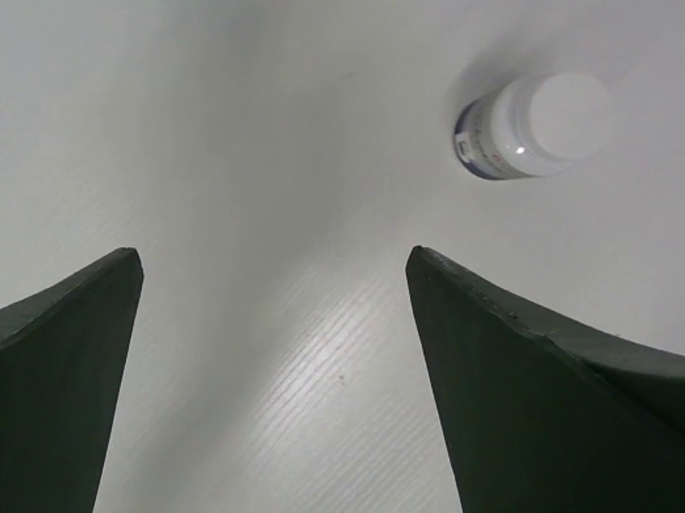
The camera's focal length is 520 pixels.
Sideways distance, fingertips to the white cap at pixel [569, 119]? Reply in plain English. It's 12.9 cm to the right.
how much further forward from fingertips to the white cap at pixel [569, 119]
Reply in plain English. Close to 8.7 cm.
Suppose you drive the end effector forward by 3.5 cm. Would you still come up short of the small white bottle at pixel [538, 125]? Yes.
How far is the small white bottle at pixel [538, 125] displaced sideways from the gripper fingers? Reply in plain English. It comes to 11.5 cm to the right.
